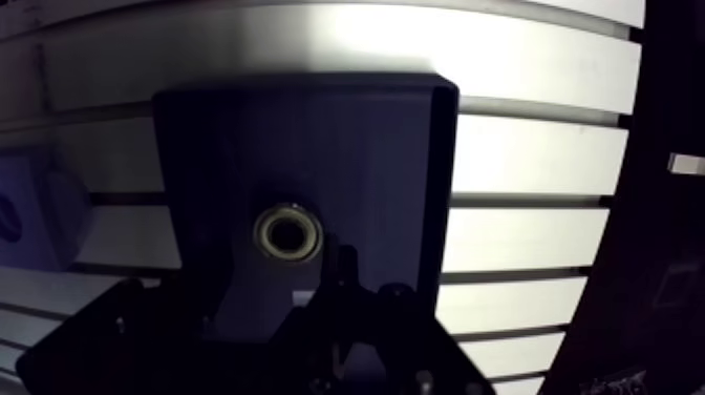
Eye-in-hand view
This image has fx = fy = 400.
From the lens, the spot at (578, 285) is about 23.2 centimetres away.
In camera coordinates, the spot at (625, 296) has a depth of 147.6 centimetres.
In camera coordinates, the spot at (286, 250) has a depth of 19.5 centimetres.
